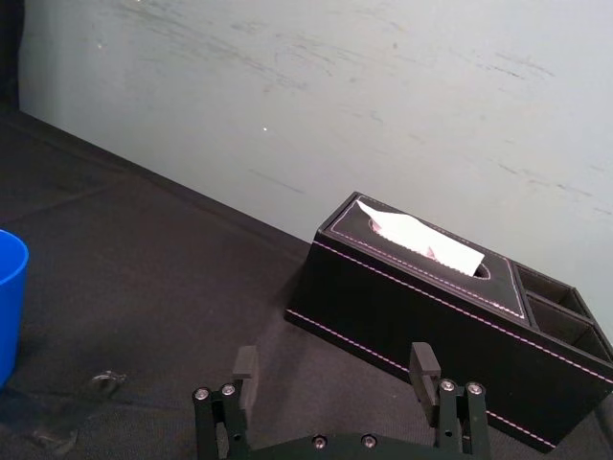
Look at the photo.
the black leather tissue box near x=431, y=307 z-depth = 11.2 inches.
dist the black leather tissue box near x=431, y=307 to the surface at x=22, y=400 = 10.6 inches.
range the surface at x=235, y=67 to the surface at x=533, y=298 = 24.3 inches.
distance the surface at x=530, y=16 to the surface at x=533, y=230 = 12.6 inches.
